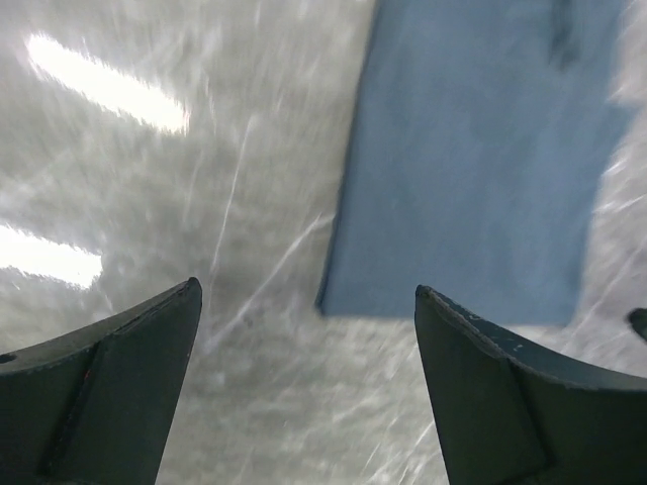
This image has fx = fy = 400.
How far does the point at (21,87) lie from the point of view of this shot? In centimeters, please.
19.0 centimetres

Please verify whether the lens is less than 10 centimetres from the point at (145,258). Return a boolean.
False

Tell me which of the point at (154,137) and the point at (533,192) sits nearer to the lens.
The point at (154,137)

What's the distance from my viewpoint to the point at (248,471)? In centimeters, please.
27.4 centimetres

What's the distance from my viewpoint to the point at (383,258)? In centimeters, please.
28.7 centimetres

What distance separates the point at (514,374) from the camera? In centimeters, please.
7.3 centimetres

